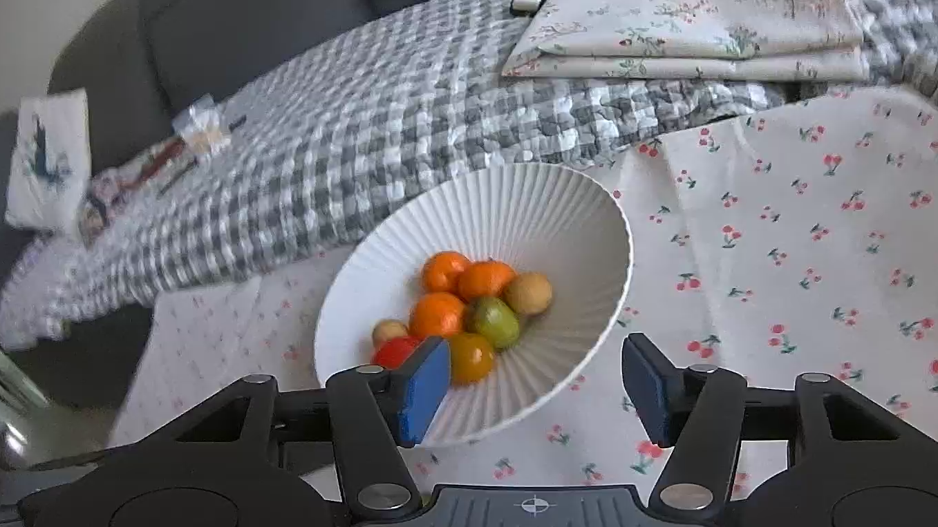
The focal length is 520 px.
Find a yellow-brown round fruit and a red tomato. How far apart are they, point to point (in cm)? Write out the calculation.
Yellow-brown round fruit: pixel (529, 291), depth ≈ 29.1 cm
Red tomato: pixel (391, 347), depth ≈ 26.8 cm
Difference in the image plane ≈ 8.0 cm
Depth difference = 29.1 − 26.8 = 2.3 cm
Total distance = √(difference in the image plane² + depth difference²) = √(8.0² + 2.3²) = 8.3 cm
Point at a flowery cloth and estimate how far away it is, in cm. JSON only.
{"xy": [845, 235], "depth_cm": 26.1}
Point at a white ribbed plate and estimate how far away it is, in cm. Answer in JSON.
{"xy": [533, 216], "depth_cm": 34.8}
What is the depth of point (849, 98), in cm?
31.3
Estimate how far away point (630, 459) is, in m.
0.229
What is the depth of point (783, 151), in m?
0.319
